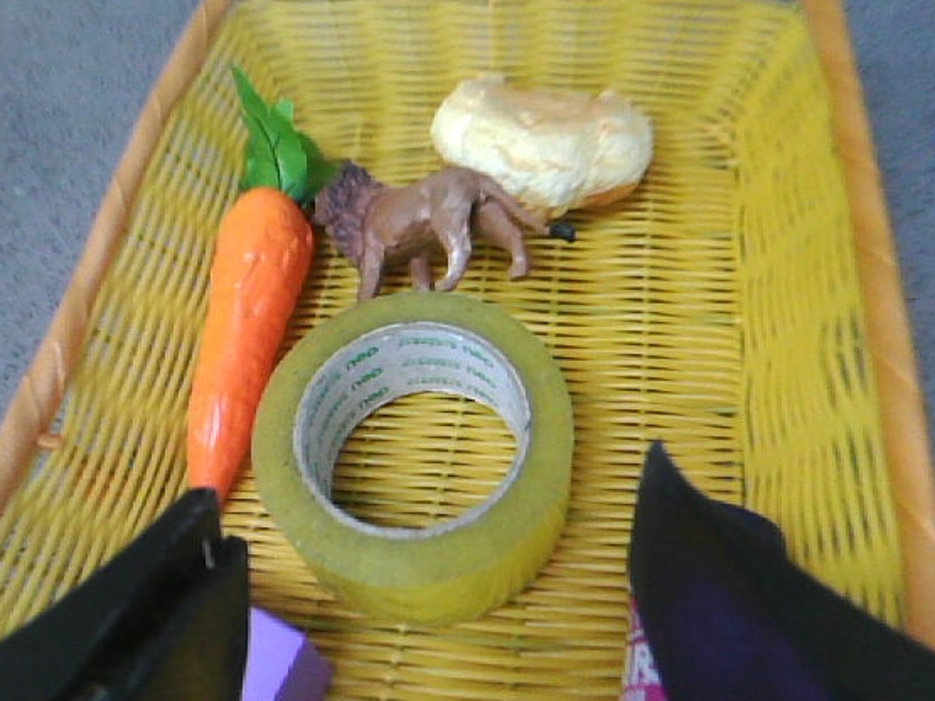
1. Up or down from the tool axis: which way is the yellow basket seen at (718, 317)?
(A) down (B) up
(A) down
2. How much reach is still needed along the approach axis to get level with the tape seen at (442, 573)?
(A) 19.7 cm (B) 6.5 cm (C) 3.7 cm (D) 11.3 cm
(D) 11.3 cm
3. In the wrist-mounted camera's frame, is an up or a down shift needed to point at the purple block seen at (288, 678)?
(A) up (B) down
(B) down
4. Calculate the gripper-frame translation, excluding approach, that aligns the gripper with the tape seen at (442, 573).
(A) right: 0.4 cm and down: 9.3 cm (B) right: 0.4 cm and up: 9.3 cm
(A) right: 0.4 cm and down: 9.3 cm
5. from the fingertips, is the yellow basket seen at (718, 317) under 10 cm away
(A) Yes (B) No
(B) No
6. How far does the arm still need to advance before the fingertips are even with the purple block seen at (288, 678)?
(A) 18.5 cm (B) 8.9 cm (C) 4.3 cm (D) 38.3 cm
(B) 8.9 cm
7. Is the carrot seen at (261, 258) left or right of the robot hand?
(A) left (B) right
(A) left
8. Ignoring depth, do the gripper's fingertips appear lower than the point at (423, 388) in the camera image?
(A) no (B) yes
(B) yes
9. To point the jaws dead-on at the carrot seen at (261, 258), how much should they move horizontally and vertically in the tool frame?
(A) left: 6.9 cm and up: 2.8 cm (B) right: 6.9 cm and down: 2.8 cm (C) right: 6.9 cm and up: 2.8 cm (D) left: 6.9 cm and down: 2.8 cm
(D) left: 6.9 cm and down: 2.8 cm
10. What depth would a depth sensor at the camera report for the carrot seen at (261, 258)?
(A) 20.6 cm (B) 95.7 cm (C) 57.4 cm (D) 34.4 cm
(D) 34.4 cm
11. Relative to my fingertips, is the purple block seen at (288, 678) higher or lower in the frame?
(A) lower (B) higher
(A) lower
